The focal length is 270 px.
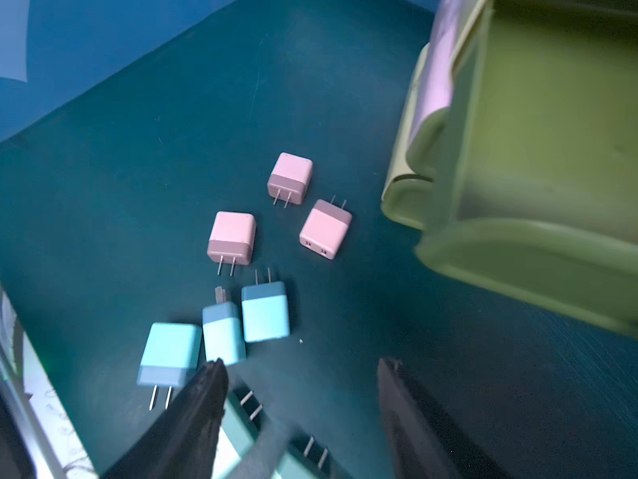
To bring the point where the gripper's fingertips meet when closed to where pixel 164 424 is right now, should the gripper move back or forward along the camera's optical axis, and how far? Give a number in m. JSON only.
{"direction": "back", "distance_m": 0.033}

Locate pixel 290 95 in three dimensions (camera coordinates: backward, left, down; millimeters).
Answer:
(-392, 44, -198)

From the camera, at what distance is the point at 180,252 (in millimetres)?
286

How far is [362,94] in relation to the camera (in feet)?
1.317

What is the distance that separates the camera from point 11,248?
0.272 metres

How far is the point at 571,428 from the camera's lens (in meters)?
0.252

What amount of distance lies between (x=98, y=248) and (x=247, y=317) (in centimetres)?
19.7

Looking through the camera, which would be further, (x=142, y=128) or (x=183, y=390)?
(x=142, y=128)

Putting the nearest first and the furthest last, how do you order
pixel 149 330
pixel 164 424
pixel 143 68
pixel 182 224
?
1. pixel 164 424
2. pixel 149 330
3. pixel 182 224
4. pixel 143 68

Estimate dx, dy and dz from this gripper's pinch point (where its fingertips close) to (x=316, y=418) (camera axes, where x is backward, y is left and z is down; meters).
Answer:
(-0.142, -0.001, 0.096)

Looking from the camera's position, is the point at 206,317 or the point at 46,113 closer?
the point at 206,317

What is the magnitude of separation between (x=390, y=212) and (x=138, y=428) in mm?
307

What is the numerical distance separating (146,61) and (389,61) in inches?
15.62

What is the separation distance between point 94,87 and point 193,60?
15.9 centimetres

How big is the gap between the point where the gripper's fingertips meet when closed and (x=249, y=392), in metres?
0.175

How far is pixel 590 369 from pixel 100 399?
44.7 centimetres

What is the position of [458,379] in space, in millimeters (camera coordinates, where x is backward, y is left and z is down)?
(-259, -125, 118)

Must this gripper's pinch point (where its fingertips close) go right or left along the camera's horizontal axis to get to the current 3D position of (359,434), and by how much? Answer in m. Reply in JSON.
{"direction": "right", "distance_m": 0.038}

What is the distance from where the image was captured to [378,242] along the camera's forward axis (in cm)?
30.8

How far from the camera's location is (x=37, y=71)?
33.9 cm

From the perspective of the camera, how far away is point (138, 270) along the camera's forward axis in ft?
0.901

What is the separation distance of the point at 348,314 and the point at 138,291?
0.722ft

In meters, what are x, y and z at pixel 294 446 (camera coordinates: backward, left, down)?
(-0.227, 0.022, 0.162)

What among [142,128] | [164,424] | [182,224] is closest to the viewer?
[164,424]

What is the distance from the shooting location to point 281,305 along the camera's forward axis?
24.6cm

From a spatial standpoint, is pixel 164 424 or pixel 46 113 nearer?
pixel 164 424

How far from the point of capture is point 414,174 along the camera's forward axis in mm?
240
